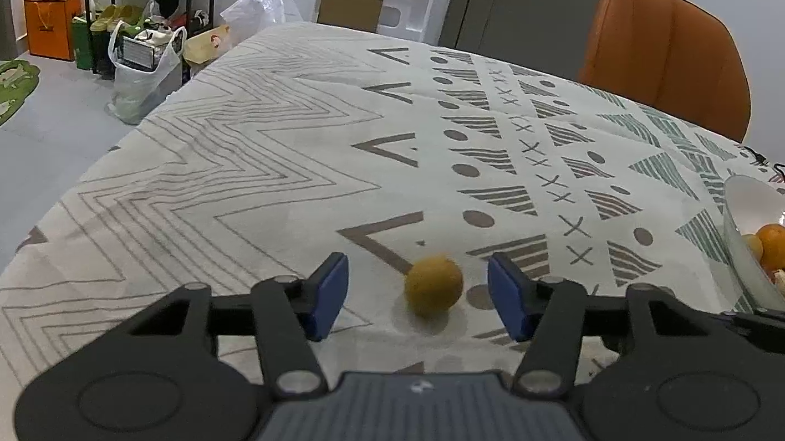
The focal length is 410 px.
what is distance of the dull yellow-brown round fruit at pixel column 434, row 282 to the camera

It's about 17.3 cm away.

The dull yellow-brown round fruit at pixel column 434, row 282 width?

Looks like 2.7 cm.

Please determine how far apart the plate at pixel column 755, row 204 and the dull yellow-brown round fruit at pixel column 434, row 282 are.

Just about 33.5 cm.

